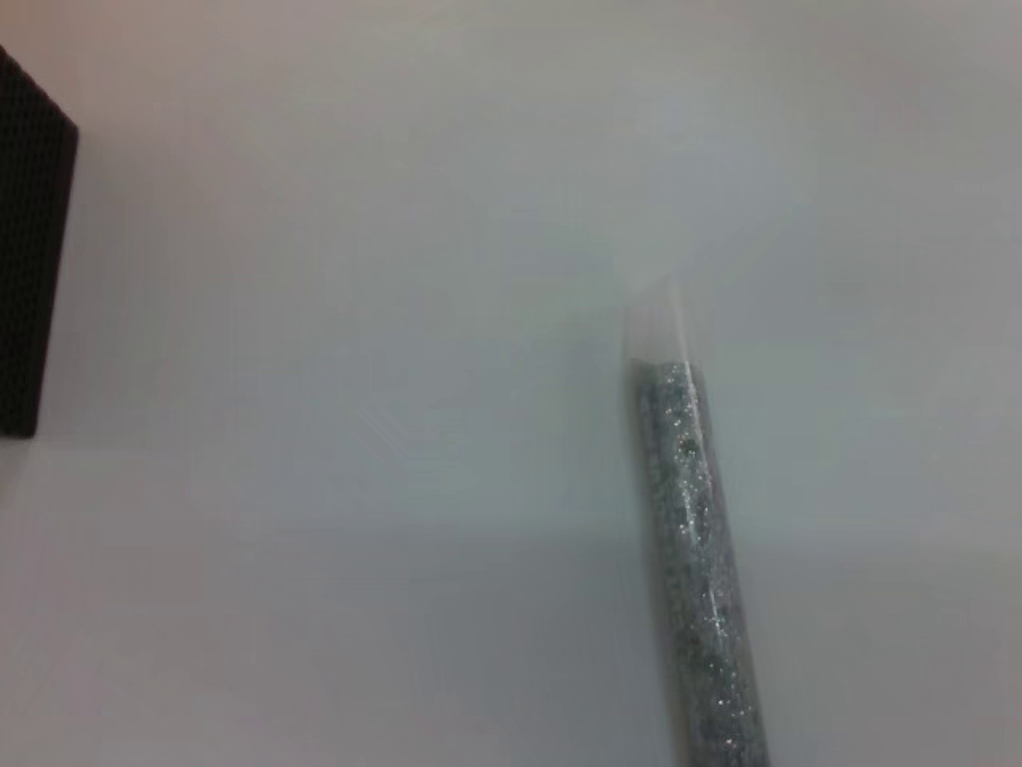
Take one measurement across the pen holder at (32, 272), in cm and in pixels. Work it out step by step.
True size ~ 6.7 cm
Edge pixels: (39, 87), (39, 411)
Size in the image = 411 - 87 = 324 px
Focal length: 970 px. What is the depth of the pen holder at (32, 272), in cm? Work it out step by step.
Distance = focal length * true size / size in the image = 970 * 6.7 / 324 = 20.1 cm
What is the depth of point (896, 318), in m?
0.21
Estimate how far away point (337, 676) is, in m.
0.20
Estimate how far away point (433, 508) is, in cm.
20.0
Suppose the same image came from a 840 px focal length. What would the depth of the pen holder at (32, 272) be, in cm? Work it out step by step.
Distance = focal length * true size / size in the image = 840 * 6.7 / 324 = 17.4 cm
